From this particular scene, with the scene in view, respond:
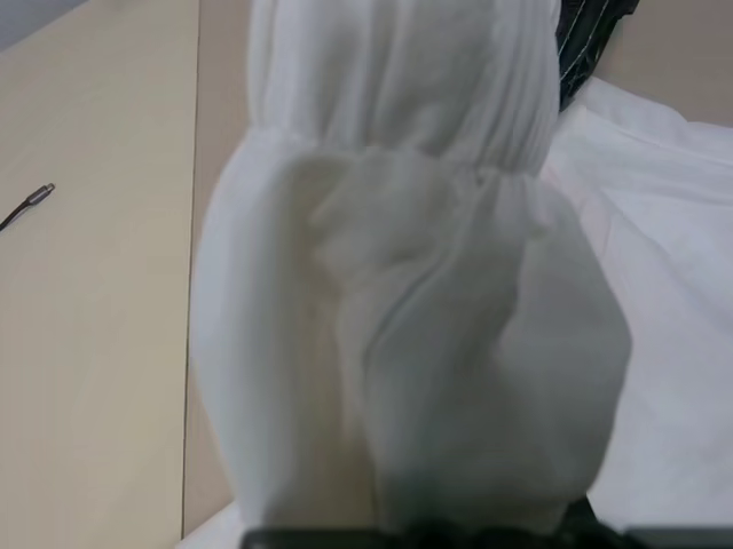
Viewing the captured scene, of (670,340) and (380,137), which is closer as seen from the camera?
(380,137)

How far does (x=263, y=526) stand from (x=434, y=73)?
0.256 feet

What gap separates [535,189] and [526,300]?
20mm

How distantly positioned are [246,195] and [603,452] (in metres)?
0.071

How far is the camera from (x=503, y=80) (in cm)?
7.8

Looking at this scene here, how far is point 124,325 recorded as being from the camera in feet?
1.189

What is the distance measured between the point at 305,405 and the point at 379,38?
2.55 inches

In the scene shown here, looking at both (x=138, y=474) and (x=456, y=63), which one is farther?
(x=138, y=474)

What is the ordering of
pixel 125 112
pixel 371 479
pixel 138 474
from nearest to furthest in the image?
1. pixel 371 479
2. pixel 138 474
3. pixel 125 112

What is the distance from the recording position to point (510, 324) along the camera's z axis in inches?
2.74

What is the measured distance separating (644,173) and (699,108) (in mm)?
52

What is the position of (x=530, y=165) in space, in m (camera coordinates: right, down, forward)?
(0.030, -0.020, 0.082)

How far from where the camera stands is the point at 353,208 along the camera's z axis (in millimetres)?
75

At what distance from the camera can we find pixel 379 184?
7.8 cm

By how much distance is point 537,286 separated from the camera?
0.071 meters

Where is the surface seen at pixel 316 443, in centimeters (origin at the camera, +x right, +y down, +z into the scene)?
(-0.7, 2.3, 6.2)

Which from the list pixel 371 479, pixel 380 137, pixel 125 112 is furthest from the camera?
pixel 125 112

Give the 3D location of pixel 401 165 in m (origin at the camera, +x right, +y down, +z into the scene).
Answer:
(0.007, -0.020, 0.082)

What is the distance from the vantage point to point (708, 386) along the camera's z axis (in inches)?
7.79

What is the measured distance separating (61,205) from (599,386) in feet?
1.813

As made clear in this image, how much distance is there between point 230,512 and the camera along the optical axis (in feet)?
0.842

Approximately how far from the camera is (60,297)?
0.417m

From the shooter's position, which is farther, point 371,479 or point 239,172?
point 239,172
